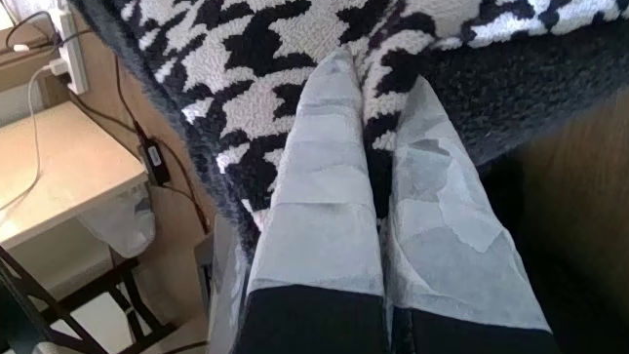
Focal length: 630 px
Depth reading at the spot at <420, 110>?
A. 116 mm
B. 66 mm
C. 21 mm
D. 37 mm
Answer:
A
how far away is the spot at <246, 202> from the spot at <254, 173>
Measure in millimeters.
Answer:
7 mm.
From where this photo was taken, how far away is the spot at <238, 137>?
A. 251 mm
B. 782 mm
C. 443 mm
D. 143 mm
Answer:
D
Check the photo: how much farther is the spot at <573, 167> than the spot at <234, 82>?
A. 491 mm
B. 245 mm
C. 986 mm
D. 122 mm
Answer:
A
